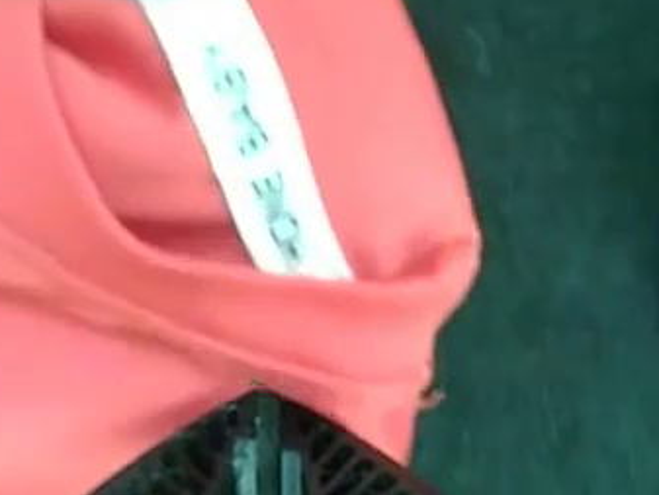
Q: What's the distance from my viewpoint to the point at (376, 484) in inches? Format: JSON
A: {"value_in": 4.2}
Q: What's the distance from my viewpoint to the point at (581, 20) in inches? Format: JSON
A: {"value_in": 4.8}
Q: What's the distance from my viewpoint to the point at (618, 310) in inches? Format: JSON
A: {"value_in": 5.3}
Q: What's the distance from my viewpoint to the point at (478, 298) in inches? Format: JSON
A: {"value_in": 5.2}
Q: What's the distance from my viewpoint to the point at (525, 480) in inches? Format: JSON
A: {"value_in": 5.6}
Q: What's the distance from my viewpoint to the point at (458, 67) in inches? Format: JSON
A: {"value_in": 4.9}
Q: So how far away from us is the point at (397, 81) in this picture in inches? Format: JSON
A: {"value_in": 4.6}
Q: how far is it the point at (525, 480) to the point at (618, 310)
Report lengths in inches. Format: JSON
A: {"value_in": 1.3}
